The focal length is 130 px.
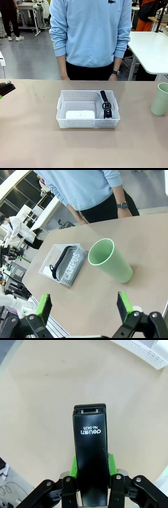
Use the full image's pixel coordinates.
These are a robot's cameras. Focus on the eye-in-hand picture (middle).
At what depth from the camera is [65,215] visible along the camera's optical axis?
362.2 cm

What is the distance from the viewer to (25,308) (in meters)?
0.914

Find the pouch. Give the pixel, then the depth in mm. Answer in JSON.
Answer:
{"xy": [60, 259], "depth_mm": 587}

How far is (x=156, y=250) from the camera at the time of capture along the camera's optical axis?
39.1cm

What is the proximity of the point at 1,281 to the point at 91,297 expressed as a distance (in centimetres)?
244.7

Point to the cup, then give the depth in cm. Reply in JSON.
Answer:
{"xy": [110, 260], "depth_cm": 31.2}

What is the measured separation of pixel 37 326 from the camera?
0.294 feet

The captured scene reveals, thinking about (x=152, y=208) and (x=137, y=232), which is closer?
(x=137, y=232)

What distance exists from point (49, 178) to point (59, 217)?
341.7 cm

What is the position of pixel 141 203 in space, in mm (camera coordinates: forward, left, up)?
(1805, -934, 806)

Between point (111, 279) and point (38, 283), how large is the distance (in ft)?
1.862

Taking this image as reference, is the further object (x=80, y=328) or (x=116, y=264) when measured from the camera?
(x=80, y=328)

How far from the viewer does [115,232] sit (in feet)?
1.913

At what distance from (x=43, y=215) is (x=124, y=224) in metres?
1.788

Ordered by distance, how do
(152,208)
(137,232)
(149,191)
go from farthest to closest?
(149,191)
(152,208)
(137,232)

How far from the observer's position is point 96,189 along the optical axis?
644mm

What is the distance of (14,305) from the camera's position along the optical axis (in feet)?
2.870

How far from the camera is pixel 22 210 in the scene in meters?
4.215

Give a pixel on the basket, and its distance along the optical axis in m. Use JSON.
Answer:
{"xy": [70, 271], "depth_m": 0.574}

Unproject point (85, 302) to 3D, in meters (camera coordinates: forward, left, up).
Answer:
(0.483, -0.009, -0.192)
